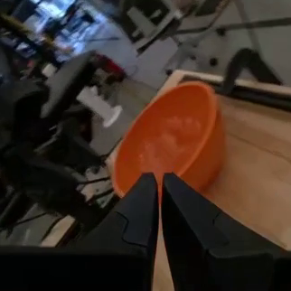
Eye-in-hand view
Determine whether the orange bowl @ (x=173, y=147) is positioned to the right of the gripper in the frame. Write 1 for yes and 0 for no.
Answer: 1
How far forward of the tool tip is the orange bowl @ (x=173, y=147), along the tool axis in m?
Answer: 0.379 m ahead.
